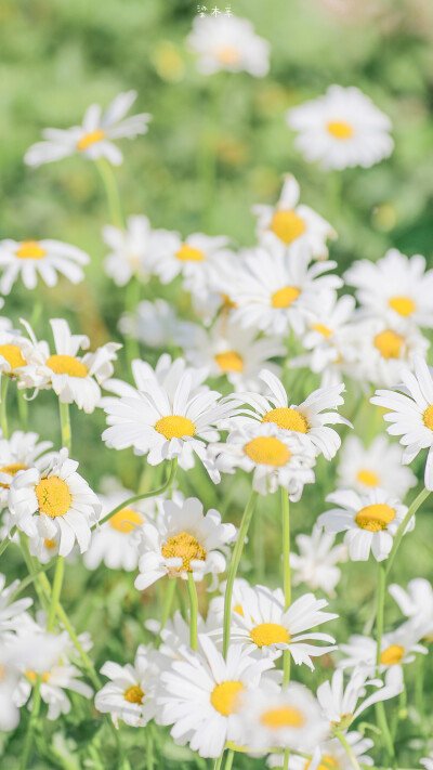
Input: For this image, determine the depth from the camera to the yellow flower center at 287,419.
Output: about 460 millimetres
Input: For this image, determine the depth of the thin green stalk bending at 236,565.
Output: about 438 millimetres
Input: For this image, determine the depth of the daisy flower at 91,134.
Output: about 668 millimetres
